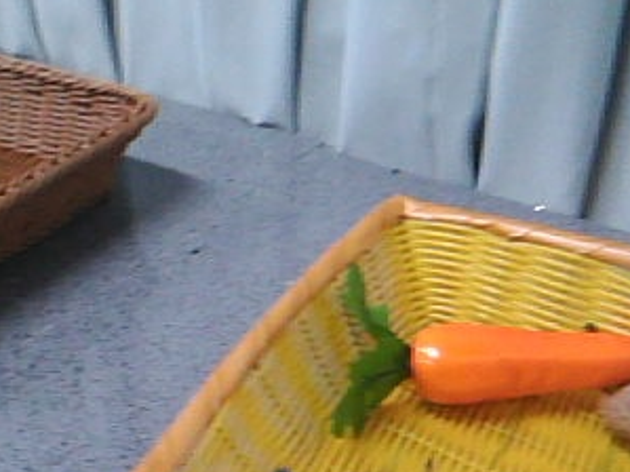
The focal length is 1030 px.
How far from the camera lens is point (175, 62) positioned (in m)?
0.865

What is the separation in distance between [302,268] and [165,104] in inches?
11.30

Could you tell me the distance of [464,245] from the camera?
57.6 cm

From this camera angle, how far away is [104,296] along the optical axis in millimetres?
614

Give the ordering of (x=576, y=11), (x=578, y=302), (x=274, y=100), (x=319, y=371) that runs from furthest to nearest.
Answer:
1. (x=274, y=100)
2. (x=576, y=11)
3. (x=578, y=302)
4. (x=319, y=371)

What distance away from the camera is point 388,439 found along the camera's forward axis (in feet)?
1.628

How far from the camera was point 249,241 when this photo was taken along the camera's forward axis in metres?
0.679

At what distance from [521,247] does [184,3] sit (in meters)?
0.393

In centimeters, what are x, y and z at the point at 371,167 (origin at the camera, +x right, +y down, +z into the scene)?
(4.3, -5.2, 78.1)

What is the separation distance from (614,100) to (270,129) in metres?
0.273

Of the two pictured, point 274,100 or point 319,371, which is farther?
point 274,100

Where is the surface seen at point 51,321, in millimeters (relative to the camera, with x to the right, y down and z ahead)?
(-151, 49, 587)

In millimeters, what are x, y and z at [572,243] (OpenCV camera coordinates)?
(138, 4, 554)

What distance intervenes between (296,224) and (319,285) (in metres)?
0.193

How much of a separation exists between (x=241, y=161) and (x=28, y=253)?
0.195m

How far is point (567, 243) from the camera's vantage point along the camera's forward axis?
0.554 meters

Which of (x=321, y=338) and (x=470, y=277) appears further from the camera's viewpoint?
(x=470, y=277)

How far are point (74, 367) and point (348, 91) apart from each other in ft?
1.059

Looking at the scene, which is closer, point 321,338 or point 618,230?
point 321,338

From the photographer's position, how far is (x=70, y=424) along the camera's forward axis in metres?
0.511

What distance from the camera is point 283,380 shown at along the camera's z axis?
47.2 centimetres

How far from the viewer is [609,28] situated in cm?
67.0

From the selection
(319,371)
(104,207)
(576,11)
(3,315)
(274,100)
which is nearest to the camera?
(319,371)
